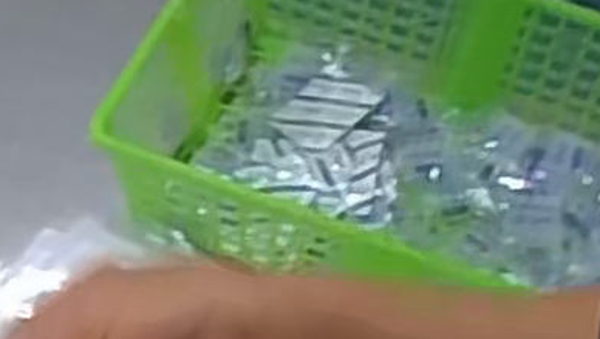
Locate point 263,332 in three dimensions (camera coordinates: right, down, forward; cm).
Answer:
(-1.3, 5.8, 42.9)

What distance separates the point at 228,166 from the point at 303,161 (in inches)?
1.84

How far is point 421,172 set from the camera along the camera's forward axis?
75.4 centimetres

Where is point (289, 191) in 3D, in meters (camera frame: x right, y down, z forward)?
(-0.006, 0.013, 0.726)

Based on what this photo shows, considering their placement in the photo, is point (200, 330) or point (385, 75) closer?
point (200, 330)

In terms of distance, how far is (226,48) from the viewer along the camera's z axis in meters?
0.800

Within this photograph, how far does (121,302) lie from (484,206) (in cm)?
35.3

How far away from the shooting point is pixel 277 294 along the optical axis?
1.422 ft

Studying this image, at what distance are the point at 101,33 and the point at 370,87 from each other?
7.91 inches

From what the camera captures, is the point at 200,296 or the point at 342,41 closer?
the point at 200,296

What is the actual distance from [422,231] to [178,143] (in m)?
0.162

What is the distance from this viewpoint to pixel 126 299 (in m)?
0.443

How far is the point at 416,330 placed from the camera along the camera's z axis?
444mm

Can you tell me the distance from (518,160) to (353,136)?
0.106 metres

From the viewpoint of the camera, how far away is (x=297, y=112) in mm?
771

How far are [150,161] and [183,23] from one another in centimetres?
11.9

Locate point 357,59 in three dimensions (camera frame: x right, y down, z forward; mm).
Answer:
(38, -72, 799)

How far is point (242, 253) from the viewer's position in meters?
0.692

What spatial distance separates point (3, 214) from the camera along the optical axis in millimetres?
771

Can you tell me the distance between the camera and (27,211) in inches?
30.69
